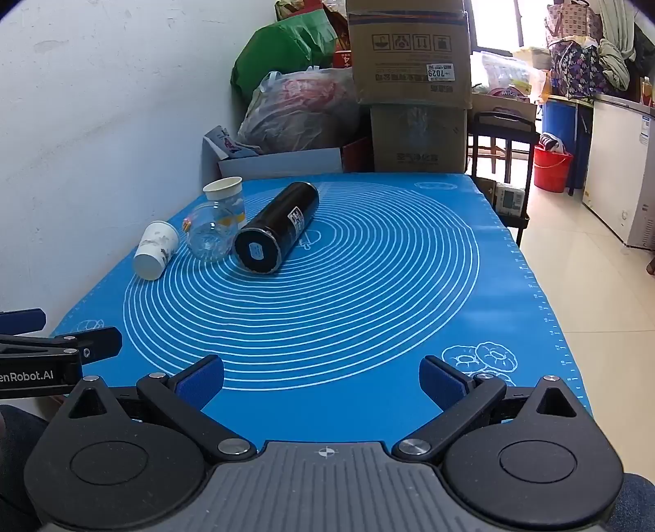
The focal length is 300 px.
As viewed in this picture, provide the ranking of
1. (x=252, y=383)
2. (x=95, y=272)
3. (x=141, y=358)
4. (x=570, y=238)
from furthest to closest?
(x=570, y=238) → (x=95, y=272) → (x=141, y=358) → (x=252, y=383)

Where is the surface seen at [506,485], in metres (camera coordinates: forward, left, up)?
(0.040, -0.032, -0.037)

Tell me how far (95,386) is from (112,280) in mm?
473

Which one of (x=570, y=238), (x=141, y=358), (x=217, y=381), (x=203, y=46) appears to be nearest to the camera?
(x=217, y=381)

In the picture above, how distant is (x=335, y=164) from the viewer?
2.314ft

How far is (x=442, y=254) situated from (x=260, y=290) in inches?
9.20

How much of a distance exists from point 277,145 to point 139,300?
55.9 cm

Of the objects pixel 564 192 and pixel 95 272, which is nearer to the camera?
pixel 95 272

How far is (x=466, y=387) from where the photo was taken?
0.296 ft

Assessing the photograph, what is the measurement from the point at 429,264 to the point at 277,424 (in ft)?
0.839

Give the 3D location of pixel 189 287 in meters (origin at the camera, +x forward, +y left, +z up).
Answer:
(0.382, 0.191, -0.001)

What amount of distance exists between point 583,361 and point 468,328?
0.772 m

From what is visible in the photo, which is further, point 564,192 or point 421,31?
point 564,192

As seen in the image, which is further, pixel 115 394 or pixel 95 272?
pixel 95 272

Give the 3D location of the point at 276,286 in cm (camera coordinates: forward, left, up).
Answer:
(35.9, 6.4, -0.1)

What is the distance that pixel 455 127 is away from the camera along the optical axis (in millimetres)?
626

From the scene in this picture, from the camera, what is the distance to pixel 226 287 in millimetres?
372

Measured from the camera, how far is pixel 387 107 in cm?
65.0

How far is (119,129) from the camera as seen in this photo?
44.6 centimetres

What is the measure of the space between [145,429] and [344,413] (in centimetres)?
17.9

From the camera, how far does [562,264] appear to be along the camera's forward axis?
1.065 m

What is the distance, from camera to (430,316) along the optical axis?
0.287m

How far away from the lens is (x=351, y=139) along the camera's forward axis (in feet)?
2.585
